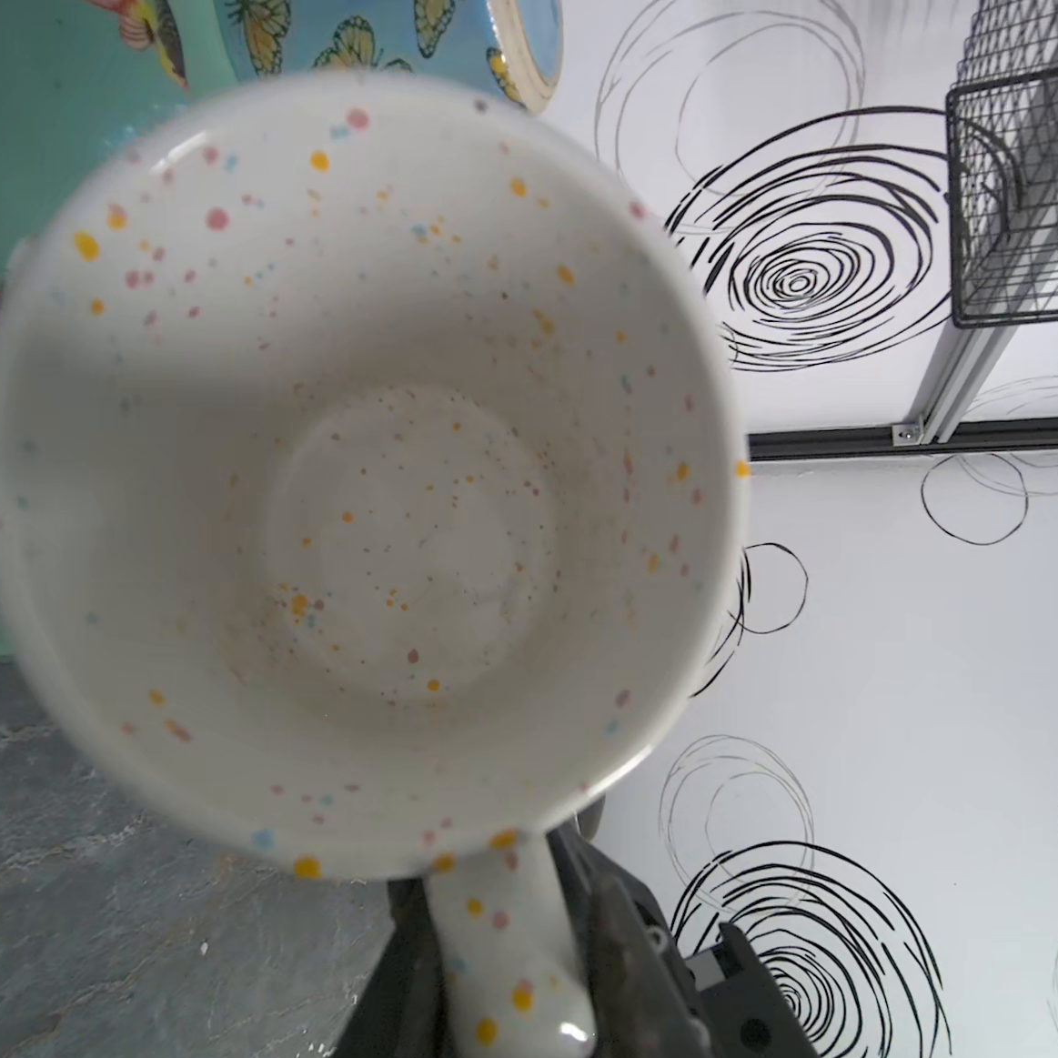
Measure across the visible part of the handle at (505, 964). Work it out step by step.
True size ≈ 1.7 cm
Opposite edges: (445, 980), (575, 947)
Apparent size = sqrt((575 - 445)^2 + (980 - 947)^2) = 134 px
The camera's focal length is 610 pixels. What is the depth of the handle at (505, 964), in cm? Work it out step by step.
Distance from the camera = focal length * true size / apparent size = 610 * 1.7 / 134 = 7.7 cm
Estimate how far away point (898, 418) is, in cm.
80.4
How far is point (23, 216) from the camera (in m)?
0.17
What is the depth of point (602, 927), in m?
0.08
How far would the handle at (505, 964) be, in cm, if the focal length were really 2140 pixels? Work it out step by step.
Distance from the camera = focal length * true size / apparent size = 2140 * 1.7 / 134 = 27.1 cm
